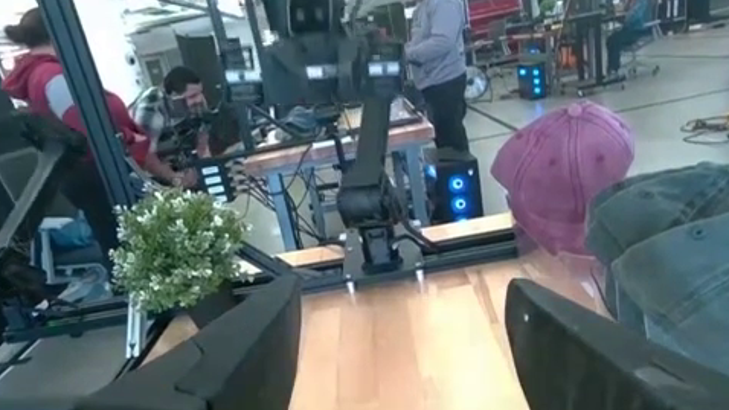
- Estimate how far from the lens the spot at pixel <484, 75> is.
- 5.082 meters.
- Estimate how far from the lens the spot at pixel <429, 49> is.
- 3.054 meters.
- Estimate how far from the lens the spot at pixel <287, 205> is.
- 2.196 meters.
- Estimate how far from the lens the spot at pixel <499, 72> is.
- 5.071 meters.
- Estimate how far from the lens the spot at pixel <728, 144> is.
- 3.505 meters.
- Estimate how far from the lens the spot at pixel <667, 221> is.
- 0.355 meters.
